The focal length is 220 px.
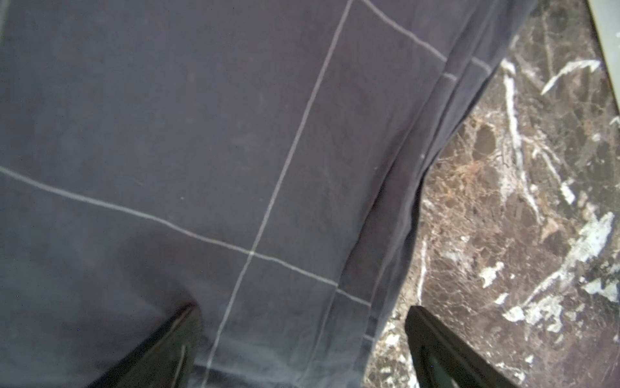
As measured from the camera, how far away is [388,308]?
0.398ft

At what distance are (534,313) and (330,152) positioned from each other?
0.193 meters

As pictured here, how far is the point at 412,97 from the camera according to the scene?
0.101m

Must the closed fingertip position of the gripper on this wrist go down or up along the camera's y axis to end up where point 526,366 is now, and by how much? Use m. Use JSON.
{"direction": "down", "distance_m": 0.076}

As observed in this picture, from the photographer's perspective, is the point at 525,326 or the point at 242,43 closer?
the point at 242,43

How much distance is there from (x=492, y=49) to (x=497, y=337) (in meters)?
0.173

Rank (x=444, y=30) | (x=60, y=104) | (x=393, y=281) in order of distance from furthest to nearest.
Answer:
(x=393, y=281)
(x=444, y=30)
(x=60, y=104)

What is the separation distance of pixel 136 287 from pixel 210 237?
0.116 ft

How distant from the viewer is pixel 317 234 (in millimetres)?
104

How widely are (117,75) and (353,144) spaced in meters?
0.090

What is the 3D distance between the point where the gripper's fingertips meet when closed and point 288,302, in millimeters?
14

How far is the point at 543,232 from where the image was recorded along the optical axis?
0.464 feet

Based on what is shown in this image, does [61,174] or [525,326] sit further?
[525,326]

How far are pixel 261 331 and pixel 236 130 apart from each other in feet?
0.289

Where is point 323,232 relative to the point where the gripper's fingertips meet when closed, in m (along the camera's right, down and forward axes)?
(0.009, -0.033, 0.009)

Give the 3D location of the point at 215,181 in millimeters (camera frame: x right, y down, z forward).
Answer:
(-36, -4, 88)

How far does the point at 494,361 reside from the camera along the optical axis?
0.518ft

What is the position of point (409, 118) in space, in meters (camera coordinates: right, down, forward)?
(0.050, -0.033, 0.103)

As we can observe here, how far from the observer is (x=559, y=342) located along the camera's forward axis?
0.566ft

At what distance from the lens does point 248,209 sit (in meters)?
0.094

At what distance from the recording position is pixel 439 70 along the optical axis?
10.1 centimetres

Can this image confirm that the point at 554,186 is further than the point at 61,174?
Yes

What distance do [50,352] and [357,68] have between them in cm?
16.4

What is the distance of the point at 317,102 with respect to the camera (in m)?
0.091

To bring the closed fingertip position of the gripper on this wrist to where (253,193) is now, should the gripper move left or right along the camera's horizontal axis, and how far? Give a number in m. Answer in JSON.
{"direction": "left", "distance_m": 0.022}

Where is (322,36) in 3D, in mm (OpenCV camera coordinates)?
(7, -58, 85)

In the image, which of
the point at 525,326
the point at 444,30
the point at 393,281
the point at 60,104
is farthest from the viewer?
the point at 525,326
